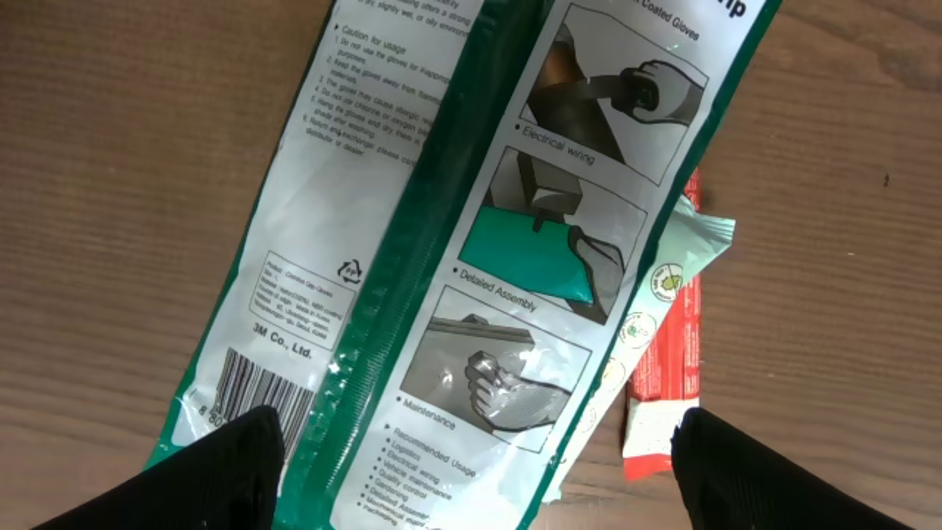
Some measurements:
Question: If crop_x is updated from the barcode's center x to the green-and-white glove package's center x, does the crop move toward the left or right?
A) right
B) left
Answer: A

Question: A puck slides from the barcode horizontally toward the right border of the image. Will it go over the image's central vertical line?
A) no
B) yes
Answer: B

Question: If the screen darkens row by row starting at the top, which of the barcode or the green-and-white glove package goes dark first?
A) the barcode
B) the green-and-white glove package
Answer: B

